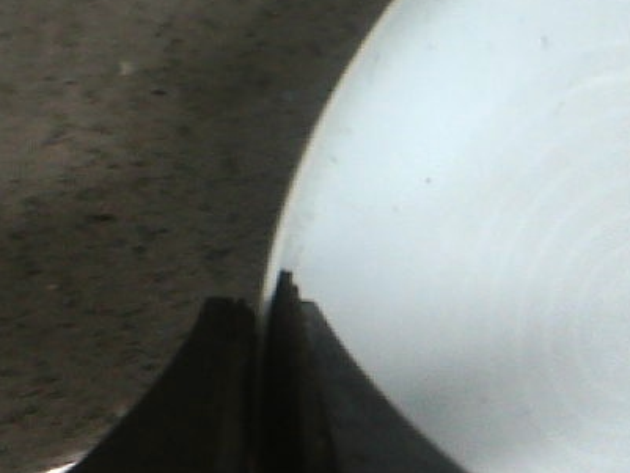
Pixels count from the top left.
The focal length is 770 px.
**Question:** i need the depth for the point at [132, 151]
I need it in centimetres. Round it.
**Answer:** Approx. 18 cm

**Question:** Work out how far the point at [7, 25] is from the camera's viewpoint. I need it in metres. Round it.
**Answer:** Approx. 0.17 m

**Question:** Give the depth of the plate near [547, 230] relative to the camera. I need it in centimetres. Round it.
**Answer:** Approx. 18 cm

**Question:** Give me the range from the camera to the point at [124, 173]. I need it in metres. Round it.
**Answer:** Approx. 0.18 m

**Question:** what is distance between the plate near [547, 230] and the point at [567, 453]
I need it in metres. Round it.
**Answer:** Approx. 0.05 m

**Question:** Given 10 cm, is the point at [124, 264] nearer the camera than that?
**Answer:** Nope

